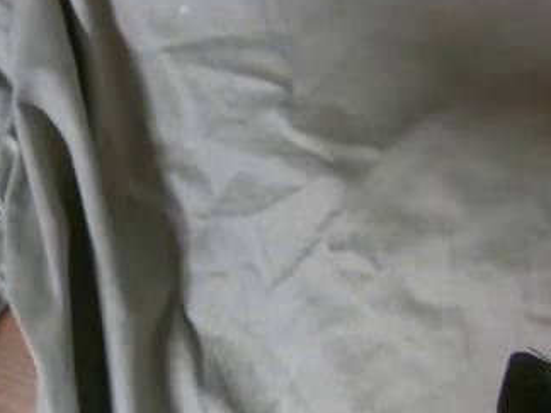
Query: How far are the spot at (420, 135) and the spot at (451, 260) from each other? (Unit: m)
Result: 0.053 m.
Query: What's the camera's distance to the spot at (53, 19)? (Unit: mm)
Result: 259 mm.
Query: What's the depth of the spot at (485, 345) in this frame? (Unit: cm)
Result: 22.8 cm.
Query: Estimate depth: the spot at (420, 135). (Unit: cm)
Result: 23.4 cm.
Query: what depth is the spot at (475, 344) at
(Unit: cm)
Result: 22.9 cm.
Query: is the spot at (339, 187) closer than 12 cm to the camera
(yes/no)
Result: No.
